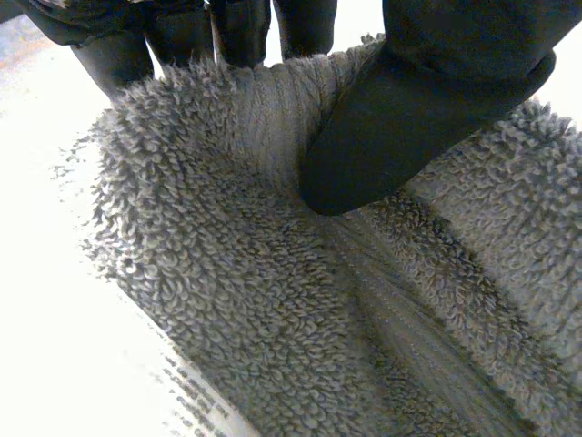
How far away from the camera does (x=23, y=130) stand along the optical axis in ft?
2.977

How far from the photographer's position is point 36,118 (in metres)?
0.926

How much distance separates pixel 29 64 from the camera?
3.415ft

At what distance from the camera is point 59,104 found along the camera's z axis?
3.103ft

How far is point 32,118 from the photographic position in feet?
3.039
